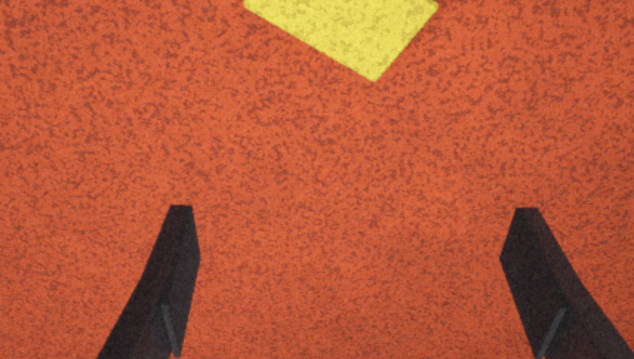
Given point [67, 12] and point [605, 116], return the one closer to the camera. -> Point [67, 12]
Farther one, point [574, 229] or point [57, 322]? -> Point [57, 322]
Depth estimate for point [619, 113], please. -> Roughly 40.2cm
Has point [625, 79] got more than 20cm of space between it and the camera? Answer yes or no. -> Yes
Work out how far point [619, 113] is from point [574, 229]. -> Roughly 12.6cm
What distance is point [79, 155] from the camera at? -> Roughly 43.1cm
